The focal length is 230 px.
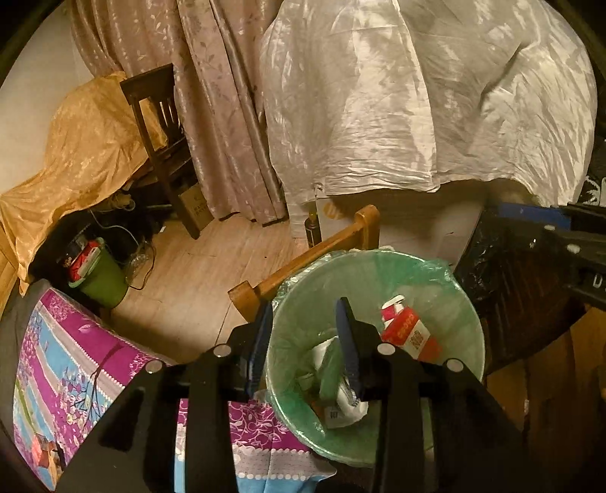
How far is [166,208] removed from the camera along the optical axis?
118.2cm

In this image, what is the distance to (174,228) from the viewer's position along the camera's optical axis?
136.0 centimetres

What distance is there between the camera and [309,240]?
101.2 centimetres

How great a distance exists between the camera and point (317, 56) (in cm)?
33.8

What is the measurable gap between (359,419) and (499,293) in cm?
62.7

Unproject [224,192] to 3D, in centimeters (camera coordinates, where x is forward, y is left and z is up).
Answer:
(120.1, 44.6, 32.1)

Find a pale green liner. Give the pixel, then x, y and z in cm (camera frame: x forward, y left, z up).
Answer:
(378, 258), at (29.7, -9.8, -1.1)

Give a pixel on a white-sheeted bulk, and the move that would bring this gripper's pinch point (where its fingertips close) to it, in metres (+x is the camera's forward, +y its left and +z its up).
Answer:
(416, 113), offset (0.137, -0.164, 0.234)

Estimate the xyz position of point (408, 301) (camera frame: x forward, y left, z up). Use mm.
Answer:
(312, -153, -75)

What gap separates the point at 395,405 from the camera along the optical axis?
4.8 cm

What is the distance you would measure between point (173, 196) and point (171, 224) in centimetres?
40.2

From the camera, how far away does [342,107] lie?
342mm

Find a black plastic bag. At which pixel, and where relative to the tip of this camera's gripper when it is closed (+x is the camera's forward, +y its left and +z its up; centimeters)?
[499, 265], offset (36.7, -56.6, -1.0)

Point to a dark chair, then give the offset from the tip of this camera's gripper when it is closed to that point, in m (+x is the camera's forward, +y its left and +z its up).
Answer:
(159, 125), offset (0.715, 0.709, 0.641)

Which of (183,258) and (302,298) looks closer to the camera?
(302,298)

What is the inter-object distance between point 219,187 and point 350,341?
4.091 ft

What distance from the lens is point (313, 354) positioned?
29.3cm

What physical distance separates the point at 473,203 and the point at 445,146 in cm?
26.7

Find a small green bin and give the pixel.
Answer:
(100,276)

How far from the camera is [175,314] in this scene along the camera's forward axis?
92.2 cm

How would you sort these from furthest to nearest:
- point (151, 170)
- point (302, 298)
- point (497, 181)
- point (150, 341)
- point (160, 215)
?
point (160, 215) → point (151, 170) → point (150, 341) → point (497, 181) → point (302, 298)

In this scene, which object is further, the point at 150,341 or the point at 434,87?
the point at 150,341

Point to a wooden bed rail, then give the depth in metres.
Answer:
[303,261], 0.317 metres
